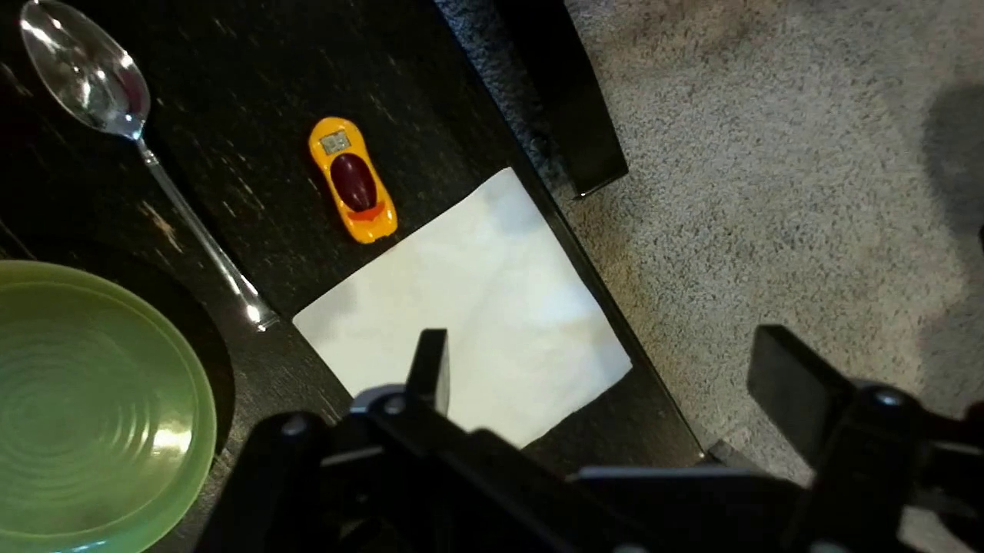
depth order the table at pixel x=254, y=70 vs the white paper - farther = white paper
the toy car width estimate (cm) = 2.7
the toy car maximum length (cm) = 7.4
